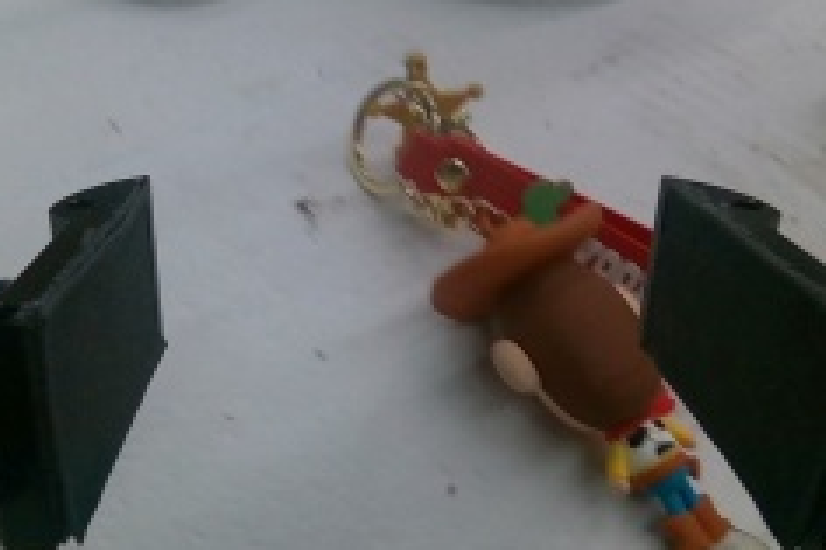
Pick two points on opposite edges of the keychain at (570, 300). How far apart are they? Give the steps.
Real size ≈ 11.0 cm
Edge pixels: (377, 87), (692, 435)
Apparent size = √((692 - 377)² + (435 - 87)²) = 469 px
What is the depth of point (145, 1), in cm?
24.8
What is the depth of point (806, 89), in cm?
26.7
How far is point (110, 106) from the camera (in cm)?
21.0
